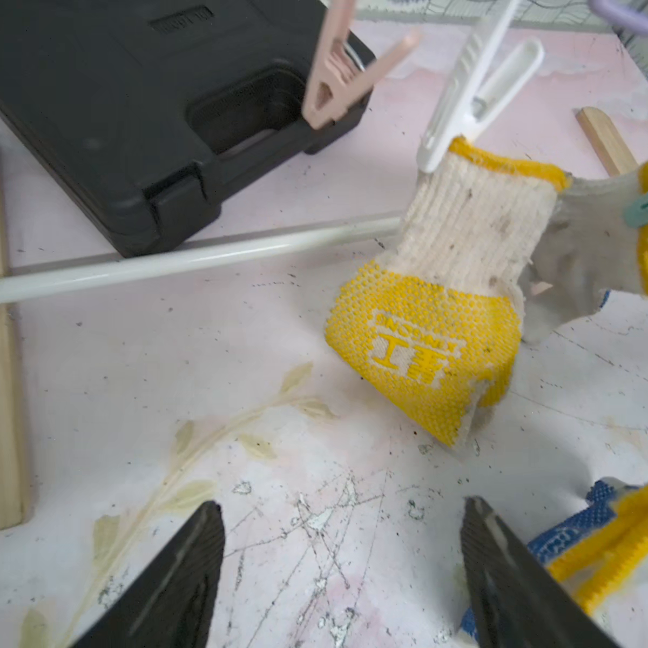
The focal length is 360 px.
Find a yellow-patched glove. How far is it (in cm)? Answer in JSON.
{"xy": [423, 325], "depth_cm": 20.3}
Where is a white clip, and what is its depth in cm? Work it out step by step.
Location: (470, 106)
Edge pixels: (452, 70), (500, 111)
Apparent size = √((500 - 452)² + (111 - 70)²) = 63 px
Actual size ≈ 2.6 cm
Distance = focal length × actual size / apparent size = 360 × 2.6 / 63 = 14.9 cm
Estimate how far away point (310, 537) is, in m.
0.217
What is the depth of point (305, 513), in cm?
22.1
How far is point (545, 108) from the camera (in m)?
0.438
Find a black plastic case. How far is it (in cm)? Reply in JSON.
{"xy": [150, 95], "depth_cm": 21.4}
